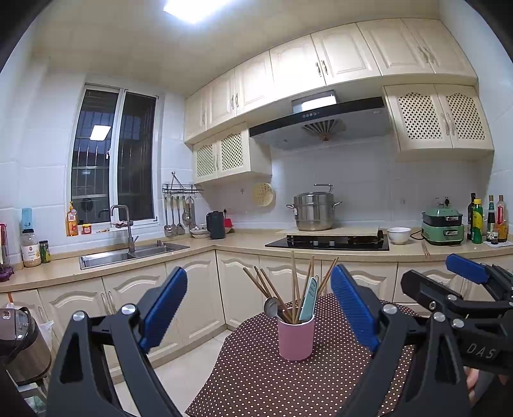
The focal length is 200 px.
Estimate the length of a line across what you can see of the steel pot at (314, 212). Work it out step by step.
Physical span ≈ 28.8 cm
Edge pixels: (295, 221), (333, 200)
Span in the image = √((333 - 295)² + (221 - 200)²) = 43 px
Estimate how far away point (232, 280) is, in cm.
140.8
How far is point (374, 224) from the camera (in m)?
1.26
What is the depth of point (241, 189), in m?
1.91
